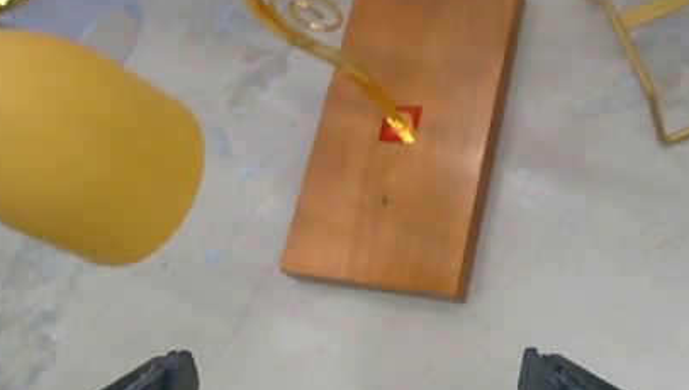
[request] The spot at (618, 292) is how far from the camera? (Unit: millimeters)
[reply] 393 millimeters from the camera.
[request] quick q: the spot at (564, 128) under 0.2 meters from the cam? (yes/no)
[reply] no
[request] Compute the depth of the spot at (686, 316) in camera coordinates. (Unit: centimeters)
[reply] About 37.3 centimeters from the camera.
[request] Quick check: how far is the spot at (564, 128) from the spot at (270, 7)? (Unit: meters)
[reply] Estimated: 0.190 meters.
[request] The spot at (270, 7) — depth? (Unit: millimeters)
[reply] 380 millimeters or so.
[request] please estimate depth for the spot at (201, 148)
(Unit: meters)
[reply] Maybe 0.325 meters.
